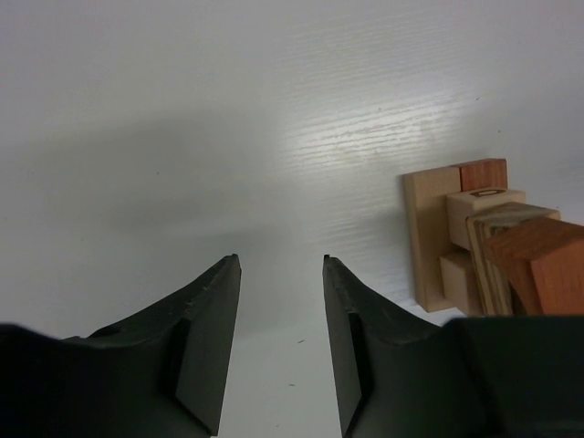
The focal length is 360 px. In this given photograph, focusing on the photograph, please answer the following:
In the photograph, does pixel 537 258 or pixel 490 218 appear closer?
pixel 537 258

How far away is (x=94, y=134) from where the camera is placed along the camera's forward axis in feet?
0.669

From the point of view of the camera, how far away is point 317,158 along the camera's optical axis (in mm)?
217

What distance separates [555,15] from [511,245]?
6.47 inches

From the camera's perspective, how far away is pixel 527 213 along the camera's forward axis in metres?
0.165

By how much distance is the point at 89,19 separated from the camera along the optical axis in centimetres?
19.3

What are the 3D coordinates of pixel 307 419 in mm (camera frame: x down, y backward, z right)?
(141, -251, 9)

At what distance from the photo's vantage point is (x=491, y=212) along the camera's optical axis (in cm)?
18.0

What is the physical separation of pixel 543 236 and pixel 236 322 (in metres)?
0.176

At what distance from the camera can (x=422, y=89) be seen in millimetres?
215

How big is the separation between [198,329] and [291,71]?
167mm

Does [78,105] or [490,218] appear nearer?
[490,218]

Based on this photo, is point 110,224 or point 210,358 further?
point 110,224

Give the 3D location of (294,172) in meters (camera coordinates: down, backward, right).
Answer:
(-0.029, -0.218, -0.001)

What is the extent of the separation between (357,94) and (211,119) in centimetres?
8.7

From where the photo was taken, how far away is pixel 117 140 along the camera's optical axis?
20.6 centimetres

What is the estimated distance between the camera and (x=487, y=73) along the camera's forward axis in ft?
0.709
